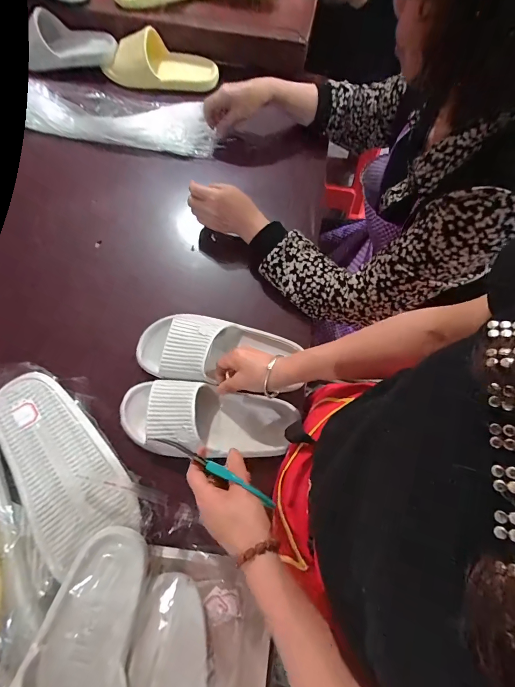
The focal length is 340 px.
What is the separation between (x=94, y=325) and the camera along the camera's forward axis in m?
0.80

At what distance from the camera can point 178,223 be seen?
0.74m

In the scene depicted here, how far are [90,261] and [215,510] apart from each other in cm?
61.6

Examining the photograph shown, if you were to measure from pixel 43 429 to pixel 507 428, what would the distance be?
49.4 cm

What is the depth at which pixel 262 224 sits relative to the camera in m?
0.57

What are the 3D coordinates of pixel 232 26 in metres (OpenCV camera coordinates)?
(-0.054, -0.686, 0.731)

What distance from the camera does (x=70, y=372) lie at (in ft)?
2.61

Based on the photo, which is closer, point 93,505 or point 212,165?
point 93,505

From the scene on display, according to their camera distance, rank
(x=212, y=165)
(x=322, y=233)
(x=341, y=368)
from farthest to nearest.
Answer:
(x=322, y=233) → (x=212, y=165) → (x=341, y=368)

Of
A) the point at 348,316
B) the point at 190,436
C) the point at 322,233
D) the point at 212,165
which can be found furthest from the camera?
the point at 322,233

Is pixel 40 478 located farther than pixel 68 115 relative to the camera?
No

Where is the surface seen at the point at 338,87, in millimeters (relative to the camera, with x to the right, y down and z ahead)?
(159, -499, 658)

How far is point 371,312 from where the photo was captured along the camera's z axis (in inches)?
20.44

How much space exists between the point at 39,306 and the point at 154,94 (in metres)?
0.53

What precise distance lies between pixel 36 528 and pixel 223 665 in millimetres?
276

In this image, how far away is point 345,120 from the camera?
0.67 metres

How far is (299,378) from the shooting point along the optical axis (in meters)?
0.42

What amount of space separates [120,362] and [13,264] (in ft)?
1.00

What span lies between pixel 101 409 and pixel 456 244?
0.56 meters

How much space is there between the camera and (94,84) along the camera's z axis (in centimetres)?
71.5

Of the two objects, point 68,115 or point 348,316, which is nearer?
point 348,316

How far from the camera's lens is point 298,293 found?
0.56 m

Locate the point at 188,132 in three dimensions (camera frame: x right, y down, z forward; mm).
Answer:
(-139, -427, 684)
